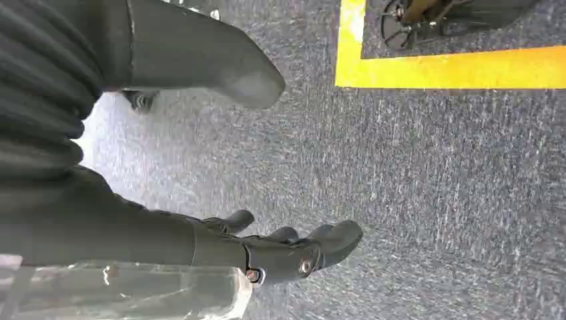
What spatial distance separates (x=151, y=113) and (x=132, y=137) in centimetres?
23.3

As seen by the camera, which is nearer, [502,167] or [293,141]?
[502,167]

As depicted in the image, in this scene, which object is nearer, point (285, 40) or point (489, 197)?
point (489, 197)

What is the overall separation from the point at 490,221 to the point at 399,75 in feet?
1.004

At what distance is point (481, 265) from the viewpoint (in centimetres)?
50.3

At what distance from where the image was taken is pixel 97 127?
1649mm

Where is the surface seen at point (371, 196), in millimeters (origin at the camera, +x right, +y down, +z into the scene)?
(190, 74, 623)

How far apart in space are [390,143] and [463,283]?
0.290m

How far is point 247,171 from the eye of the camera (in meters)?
0.872

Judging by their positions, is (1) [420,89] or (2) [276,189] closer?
(1) [420,89]

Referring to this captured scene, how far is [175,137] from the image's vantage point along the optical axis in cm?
110.5

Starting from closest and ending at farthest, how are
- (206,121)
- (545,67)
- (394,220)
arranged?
(545,67) < (394,220) < (206,121)

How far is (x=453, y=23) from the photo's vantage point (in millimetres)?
472

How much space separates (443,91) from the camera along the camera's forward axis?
0.508 metres

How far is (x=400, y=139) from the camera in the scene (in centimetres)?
56.8

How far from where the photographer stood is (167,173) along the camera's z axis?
1186 millimetres

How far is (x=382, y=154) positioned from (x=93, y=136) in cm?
175.1

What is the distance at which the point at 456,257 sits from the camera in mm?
529

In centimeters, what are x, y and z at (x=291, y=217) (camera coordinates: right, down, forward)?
(2.1, 15.1, 78.3)

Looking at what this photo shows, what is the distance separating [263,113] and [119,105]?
977mm

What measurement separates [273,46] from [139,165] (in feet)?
3.129

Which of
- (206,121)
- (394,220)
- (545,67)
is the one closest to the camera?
(545,67)

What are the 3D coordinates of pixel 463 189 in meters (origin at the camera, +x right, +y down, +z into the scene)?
(0.319, 0.048, 0.507)
